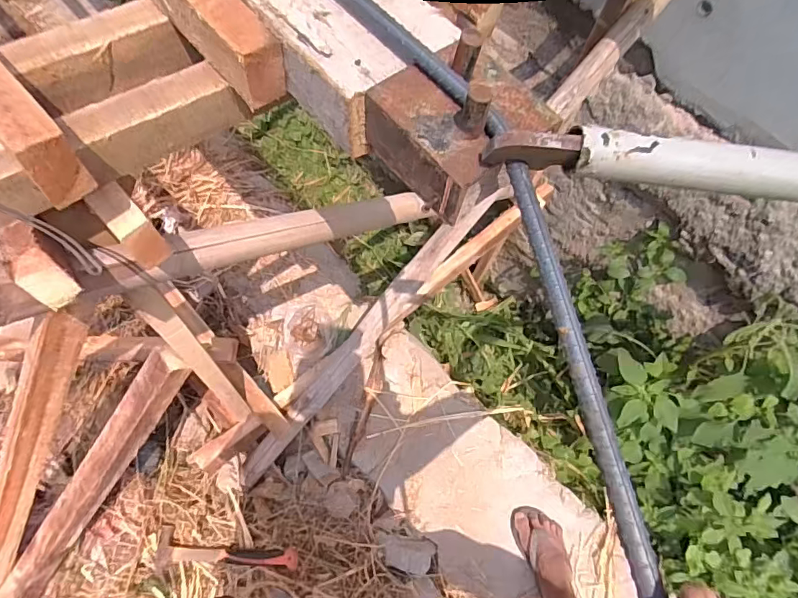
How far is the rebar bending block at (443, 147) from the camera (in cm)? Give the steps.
Edge pixels: (397, 177), (507, 76)
Actual size across the view ~ 10.7 cm
Apparent size = sqrt((507 - 397)**2 + (177 - 76)**2) = 149 px
Focal length ~ 490 px
Depth = focal length * actual size / apparent size = 490 * 10.7 / 149 = 35.2 cm
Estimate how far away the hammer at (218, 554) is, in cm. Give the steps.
Edge pixels: (155, 552), (297, 552)
Actual size across the view ~ 31.9 cm
Apparent size = 297 - 155 = 142 px
Depth = focal length * actual size / apparent size = 490 * 31.9 / 142 = 110.1 cm
